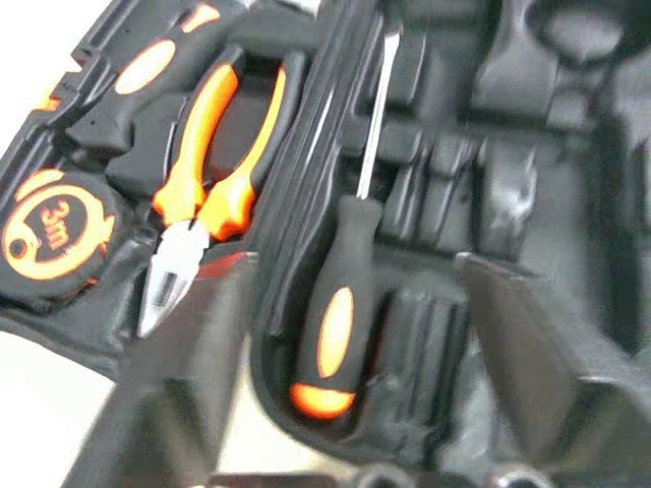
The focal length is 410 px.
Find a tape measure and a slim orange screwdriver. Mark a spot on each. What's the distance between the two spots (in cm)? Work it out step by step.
Tape measure: pixel (62, 229), depth ≈ 16.2 cm
Slim orange screwdriver: pixel (340, 312), depth ≈ 13.9 cm
Difference in the image plane ≈ 11.5 cm
Depth difference = 16.2 - 13.9 = 2.3 cm
Total distance = √(difference in the image plane² + depth difference²) = √(11.5² + 2.3²) = 11.7 cm
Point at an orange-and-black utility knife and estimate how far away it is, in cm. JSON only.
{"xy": [222, 219], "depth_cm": 16.2}
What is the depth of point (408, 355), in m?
0.14
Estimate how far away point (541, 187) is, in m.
0.17
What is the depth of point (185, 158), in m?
0.17
